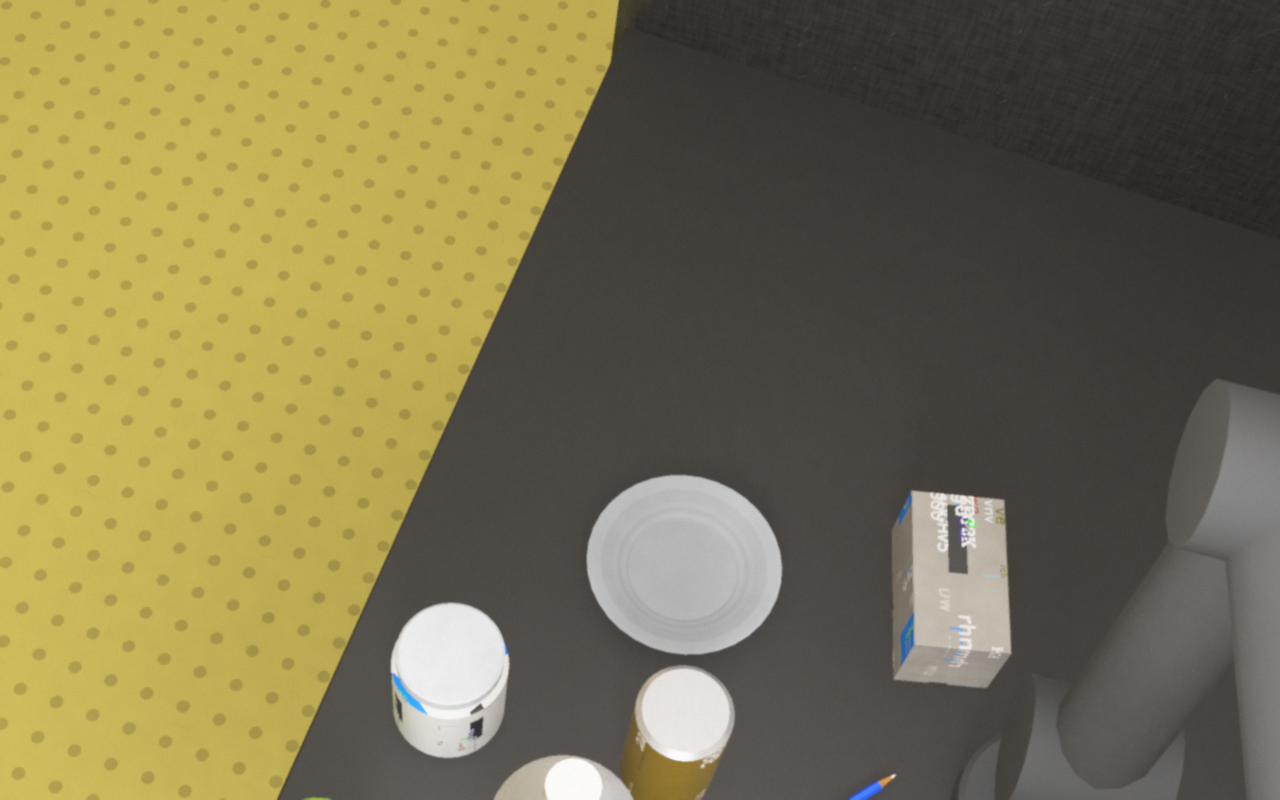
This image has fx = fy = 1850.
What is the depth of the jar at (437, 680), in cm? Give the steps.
Real size ≈ 7.6 cm
Endpoints: (392, 680), (506, 680)
Apparent size = 506 - 392 = 114 px
Depth = focal length * real size / apparent size = 1850 * 7.6 / 114 = 123.3 cm
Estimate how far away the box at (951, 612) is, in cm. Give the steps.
Real size ≈ 13.9 cm
Endpoints: (951, 495), (951, 684)
Apparent size = 684 - 495 = 189 px
Depth = focal length * real size / apparent size = 1850 * 13.9 / 189 = 136.1 cm
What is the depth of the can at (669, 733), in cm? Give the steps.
Real size ≈ 6.3 cm
Endpoints: (630, 723), (723, 749)
Apparent size = sqrt((723 - 630)^2 + (749 - 723)^2) = 97 px
Depth = focal length * real size / apparent size = 1850 * 6.3 / 97 = 120.2 cm
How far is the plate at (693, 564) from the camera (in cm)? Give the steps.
Real size ≈ 14.6 cm
Endpoints: (587, 564), (780, 564)
Apparent size = 780 - 587 = 193 px
Depth = focal length * real size / apparent size = 1850 * 14.6 / 193 = 139.9 cm
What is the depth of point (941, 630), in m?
1.323
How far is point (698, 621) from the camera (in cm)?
137.7
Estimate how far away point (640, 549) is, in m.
1.404
